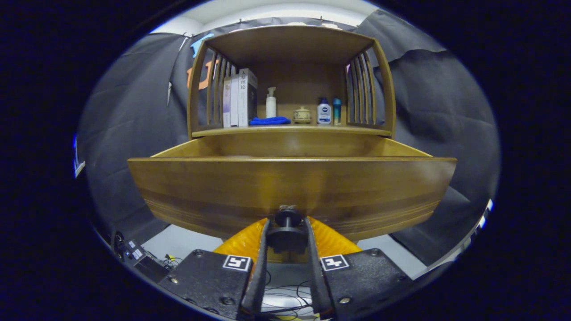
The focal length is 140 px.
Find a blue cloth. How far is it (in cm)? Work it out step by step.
Pixel: (269, 121)
Edges: (249, 121), (290, 120)
Size in the image = √((290 - 249)² + (121 - 120)²) = 41 px
Real size ≈ 14.6 cm
Depth = focal length · real size / size in the image = 140 · 14.6 / 41 = 49.9 cm
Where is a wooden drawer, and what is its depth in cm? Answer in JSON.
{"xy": [290, 187], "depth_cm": 13.3}
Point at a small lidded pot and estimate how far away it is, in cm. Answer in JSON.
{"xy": [302, 115], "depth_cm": 54.5}
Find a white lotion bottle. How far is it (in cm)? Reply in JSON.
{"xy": [323, 111], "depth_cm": 57.3}
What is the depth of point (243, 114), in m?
0.472
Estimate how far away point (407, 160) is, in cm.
12.7
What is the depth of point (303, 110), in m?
0.538
